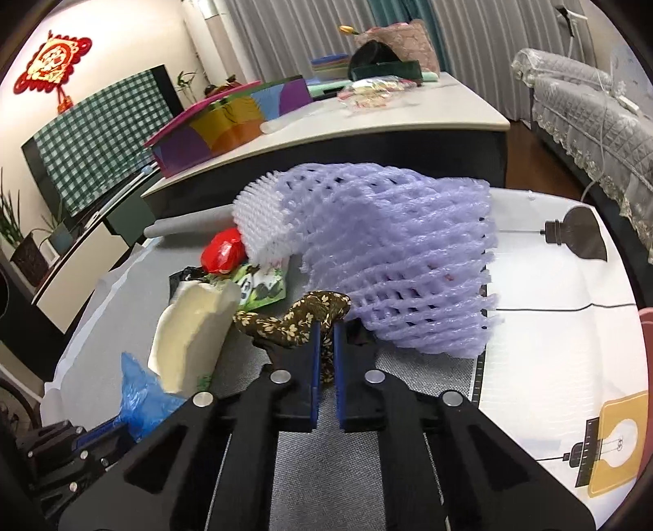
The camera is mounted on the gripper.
> Camera-to-pixel [348, 150] range?
I'd say 19.8 centimeters.
> Please tell me the depth of pixel [484, 379] as seen from the camera.
The depth is 11.1 centimeters.
> Is pixel [163, 170] more remote from the camera than pixel [222, 154]? Yes or no?
yes
> For the log: distance between pixel [163, 170] and pixel [416, 105]?
Around 43.5 centimeters.
